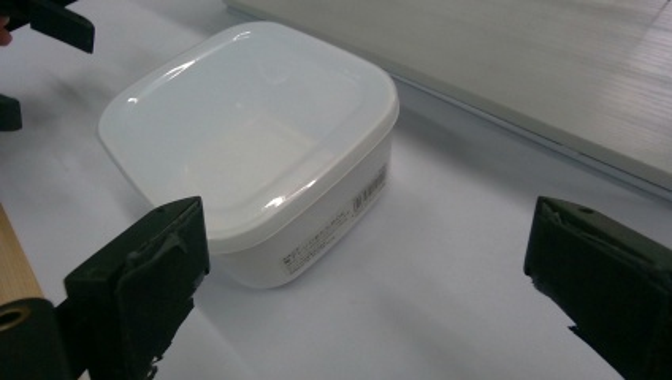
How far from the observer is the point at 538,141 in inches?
7.78

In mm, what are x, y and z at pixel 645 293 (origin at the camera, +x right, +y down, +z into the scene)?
(55, 18, 60)

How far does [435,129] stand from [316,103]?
0.318 ft

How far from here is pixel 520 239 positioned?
0.556 ft

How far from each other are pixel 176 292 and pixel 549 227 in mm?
86

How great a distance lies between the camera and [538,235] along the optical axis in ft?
0.280

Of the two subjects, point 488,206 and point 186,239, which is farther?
point 488,206

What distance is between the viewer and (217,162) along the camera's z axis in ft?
0.471

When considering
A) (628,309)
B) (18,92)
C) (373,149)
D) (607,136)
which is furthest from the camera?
(18,92)

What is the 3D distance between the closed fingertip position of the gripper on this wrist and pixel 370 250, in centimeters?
7.0

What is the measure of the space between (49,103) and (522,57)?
37.6 cm

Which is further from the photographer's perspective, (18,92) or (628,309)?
(18,92)

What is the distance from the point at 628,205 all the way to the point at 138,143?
0.776ft

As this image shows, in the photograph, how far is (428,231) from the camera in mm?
179

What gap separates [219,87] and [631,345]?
6.74 inches

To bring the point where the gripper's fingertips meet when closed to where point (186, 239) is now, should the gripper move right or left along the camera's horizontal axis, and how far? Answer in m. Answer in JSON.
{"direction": "left", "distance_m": 0.042}

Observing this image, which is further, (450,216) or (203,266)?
(450,216)

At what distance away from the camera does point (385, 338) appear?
6.00 inches

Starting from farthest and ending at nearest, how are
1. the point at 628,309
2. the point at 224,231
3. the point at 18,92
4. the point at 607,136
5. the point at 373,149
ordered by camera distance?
the point at 18,92
the point at 607,136
the point at 373,149
the point at 224,231
the point at 628,309

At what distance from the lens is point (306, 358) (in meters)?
0.152

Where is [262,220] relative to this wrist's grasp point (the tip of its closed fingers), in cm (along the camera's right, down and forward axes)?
(-3.5, 0.5, 1.0)

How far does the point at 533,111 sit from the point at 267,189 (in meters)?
0.160

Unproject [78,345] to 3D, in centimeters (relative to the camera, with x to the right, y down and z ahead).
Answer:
(-4.3, 2.7, 5.8)

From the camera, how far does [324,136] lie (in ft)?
0.465

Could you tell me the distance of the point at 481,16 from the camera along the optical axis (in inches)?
10.08

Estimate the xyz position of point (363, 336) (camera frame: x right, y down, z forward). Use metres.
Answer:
(0.013, 0.066, 0.154)

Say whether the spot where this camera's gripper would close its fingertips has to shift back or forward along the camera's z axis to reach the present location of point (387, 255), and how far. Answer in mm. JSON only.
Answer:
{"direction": "forward", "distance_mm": 62}
